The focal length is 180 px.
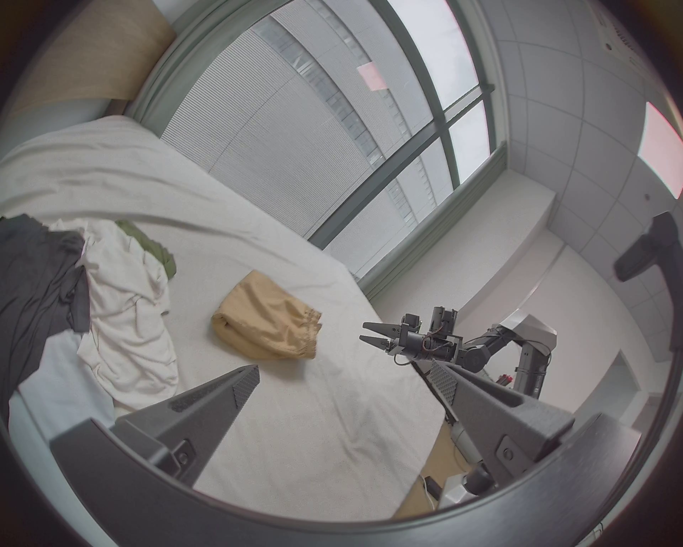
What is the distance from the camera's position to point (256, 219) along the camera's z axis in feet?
2.888

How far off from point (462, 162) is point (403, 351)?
233.5 cm

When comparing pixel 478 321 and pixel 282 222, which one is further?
pixel 478 321

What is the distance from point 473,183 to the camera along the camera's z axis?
1.708m

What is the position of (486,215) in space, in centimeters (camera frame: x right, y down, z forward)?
(177.1, -70.7, 182.2)

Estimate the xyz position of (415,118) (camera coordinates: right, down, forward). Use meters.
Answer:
(0.642, -1.323, 1.221)

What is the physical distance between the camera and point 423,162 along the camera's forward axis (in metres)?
1.458

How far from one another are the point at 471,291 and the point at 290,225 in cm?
190.9

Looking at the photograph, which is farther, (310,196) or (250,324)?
(310,196)

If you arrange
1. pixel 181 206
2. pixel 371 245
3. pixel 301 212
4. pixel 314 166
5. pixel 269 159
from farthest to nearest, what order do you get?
pixel 371 245, pixel 301 212, pixel 314 166, pixel 269 159, pixel 181 206

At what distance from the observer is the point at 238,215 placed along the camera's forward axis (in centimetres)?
73.9

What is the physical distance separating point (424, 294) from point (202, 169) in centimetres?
224.5

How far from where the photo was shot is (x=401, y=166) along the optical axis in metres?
1.344

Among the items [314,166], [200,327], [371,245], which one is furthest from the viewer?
[371,245]

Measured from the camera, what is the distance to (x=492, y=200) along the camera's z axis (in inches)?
71.40

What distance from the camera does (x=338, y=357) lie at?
1.879 feet

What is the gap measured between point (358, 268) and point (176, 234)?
1.700 meters

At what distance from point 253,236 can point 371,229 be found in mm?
1200

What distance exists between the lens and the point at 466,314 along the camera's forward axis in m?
2.161

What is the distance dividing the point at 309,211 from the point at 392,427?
1.425 m

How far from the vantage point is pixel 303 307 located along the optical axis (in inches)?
20.30

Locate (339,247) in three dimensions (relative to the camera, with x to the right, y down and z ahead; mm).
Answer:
(-7, -236, 1671)

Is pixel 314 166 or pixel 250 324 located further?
pixel 314 166
